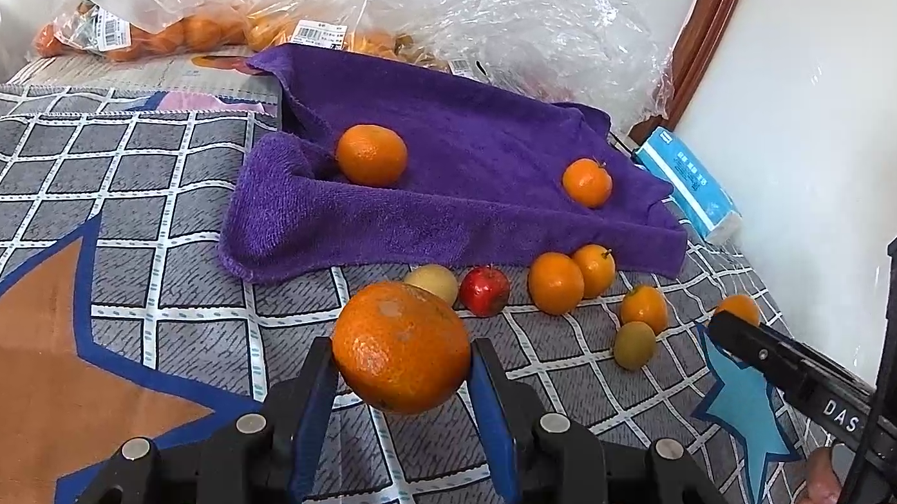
(1) Tell me if the big orange near (399, 342) would slide into a 2 centimeters opening without touching the sides. (yes/no)
Solution: No.
(2) Guess how far the purple towel near (467, 223) is from the lens. [centimeters] Number only.
Solution: 19.1
(3) Range to the big orange near (399, 342) (centimeters)? Number only.
Solution: 9.9
